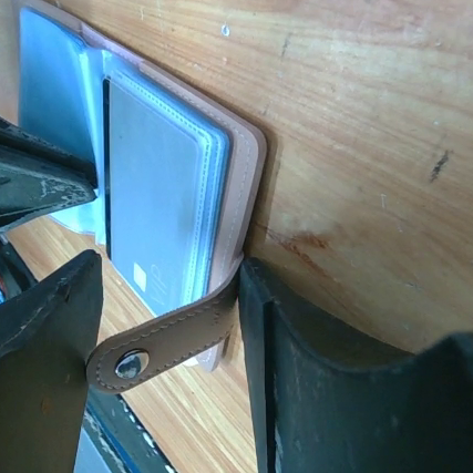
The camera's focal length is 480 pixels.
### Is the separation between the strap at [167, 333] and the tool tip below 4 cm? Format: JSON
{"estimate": true}

